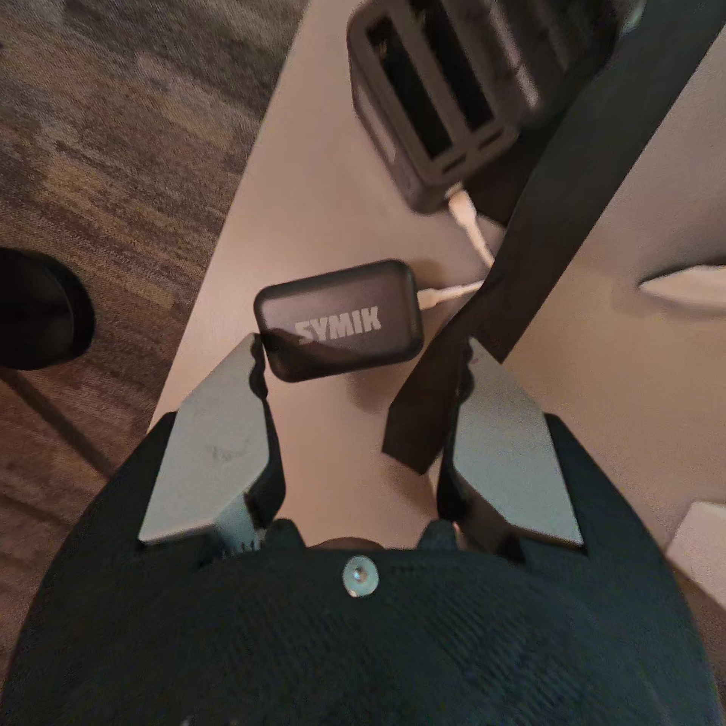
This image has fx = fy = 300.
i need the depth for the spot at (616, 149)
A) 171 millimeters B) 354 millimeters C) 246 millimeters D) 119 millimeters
A)
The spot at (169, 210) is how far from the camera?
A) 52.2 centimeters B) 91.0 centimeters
B)
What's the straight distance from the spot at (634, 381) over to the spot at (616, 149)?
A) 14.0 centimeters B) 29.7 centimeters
A)
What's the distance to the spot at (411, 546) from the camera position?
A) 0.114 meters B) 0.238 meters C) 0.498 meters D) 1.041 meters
B)
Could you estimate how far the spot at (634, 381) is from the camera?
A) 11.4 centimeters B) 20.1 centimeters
B)
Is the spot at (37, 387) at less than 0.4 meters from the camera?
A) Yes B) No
B)
